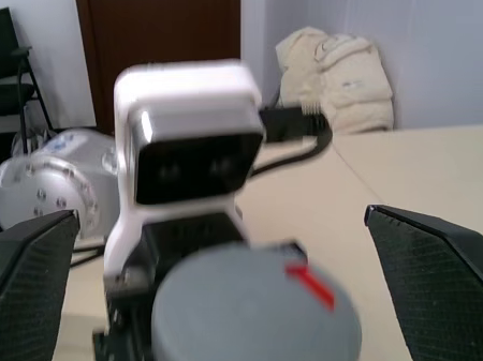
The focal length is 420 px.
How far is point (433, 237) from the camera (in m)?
0.077
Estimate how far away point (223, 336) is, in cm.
8.6
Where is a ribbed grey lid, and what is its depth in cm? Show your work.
Pixel: (249, 342)
Endpoints: (152, 319), (360, 346)
Span in pixels = √((360 - 152)² + (346 - 319)²) = 210 px
Physical span ≈ 4.6 cm
Distance from the camera = focal length × physical span / span in pixels = 420 × 4.6 / 210 = 9.2 cm
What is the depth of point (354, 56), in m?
1.091
